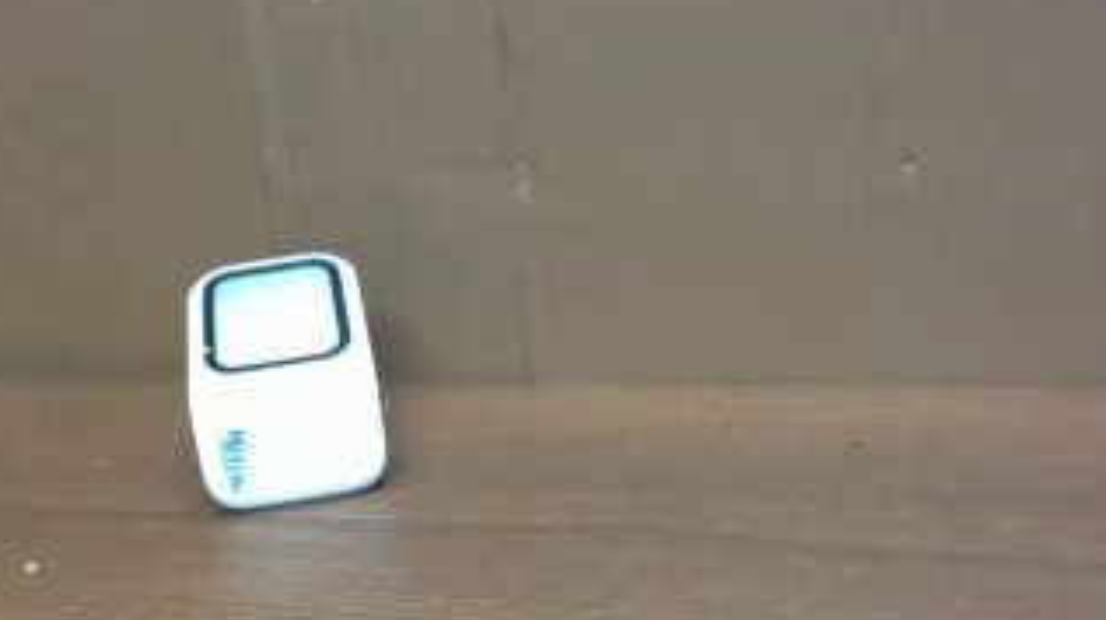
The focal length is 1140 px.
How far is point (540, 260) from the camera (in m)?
0.625
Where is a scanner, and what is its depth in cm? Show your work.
Pixel: (278, 383)
Opposite edges: (186, 396), (376, 367)
Span in pixels = √((376 - 186)² + (396 - 367)²) = 192 px
Real span ≈ 9.2 cm
Depth = focal length · real span / span in pixels = 1140 · 9.2 / 192 = 54.6 cm
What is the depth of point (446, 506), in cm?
53.4
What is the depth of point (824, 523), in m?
0.480
